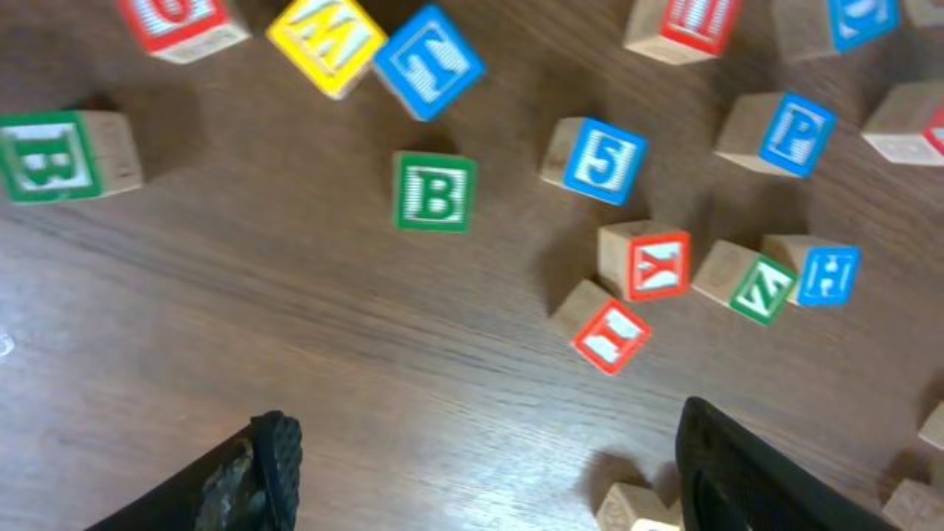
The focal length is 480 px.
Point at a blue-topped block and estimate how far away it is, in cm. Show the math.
Pixel: (428, 64)
Edge pixels: (398, 30), (457, 96)
Span in the image = √((457 - 398)² + (96 - 30)²) = 89 px
Real span ≈ 3.1 cm
Depth = focal length · real span / span in the image = 480 · 3.1 / 89 = 16.7 cm
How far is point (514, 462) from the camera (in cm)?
27.4
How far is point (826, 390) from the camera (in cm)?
30.1
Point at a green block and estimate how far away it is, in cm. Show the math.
Pixel: (434, 177)
Edge pixels: (394, 189), (473, 195)
Span in the image = √((473 - 394)² + (195 - 189)²) = 79 px
Real span ≈ 3.2 cm
Depth = focal length · real span / span in the image = 480 · 3.2 / 79 = 19.4 cm
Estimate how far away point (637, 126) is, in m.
0.232
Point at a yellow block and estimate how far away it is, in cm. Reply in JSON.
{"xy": [326, 31], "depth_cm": 17.0}
